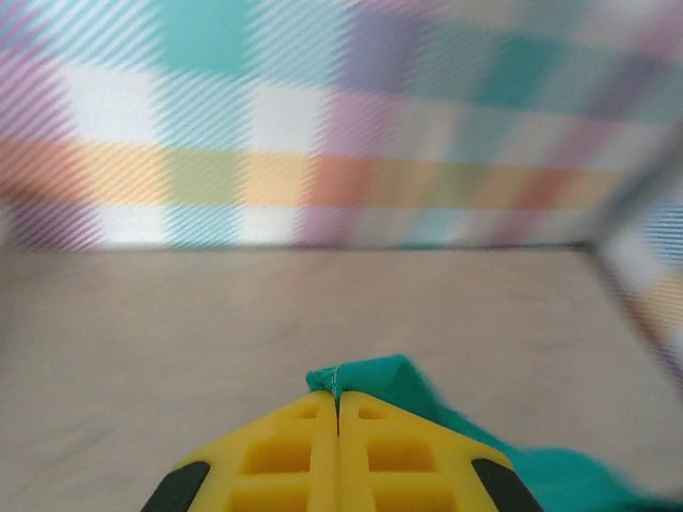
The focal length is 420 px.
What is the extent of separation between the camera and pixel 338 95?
45.8 cm

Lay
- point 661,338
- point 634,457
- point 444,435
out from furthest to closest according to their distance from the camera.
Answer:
point 661,338, point 634,457, point 444,435

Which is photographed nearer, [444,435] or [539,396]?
[444,435]

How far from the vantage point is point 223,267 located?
576 millimetres

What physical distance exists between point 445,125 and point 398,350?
297 millimetres

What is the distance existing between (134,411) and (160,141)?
28.8cm

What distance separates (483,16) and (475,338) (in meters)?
0.408

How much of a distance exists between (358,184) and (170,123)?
9.68 inches

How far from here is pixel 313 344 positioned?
53.5 cm

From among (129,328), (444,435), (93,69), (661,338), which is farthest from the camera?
(661,338)

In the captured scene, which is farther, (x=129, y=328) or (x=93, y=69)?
(x=129, y=328)

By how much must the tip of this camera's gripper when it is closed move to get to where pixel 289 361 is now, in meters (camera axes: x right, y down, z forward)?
(-0.057, 0.091, 0.419)

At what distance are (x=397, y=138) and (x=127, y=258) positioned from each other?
1.256ft

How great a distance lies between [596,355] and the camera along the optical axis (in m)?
0.638

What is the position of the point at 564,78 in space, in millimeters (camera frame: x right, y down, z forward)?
(281, -220, 510)

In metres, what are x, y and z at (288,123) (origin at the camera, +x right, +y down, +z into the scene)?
(-0.053, -0.151, 0.471)

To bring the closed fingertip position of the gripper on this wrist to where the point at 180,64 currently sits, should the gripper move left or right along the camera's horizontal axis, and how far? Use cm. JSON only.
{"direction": "left", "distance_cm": 14.7}

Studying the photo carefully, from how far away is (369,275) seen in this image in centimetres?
63.1

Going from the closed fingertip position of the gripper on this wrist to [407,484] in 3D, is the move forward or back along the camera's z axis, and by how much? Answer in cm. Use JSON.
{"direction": "back", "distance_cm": 3.5}

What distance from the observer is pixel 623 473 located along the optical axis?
524mm

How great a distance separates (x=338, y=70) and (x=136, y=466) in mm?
445

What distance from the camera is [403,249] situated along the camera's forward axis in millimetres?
698

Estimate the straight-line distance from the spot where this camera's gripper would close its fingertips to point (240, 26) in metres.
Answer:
0.388

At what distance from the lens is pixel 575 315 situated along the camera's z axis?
0.684 m

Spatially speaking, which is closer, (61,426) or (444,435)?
(444,435)

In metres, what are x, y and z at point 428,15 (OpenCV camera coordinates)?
(0.092, -0.240, 0.412)

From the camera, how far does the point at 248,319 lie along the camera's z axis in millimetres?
534
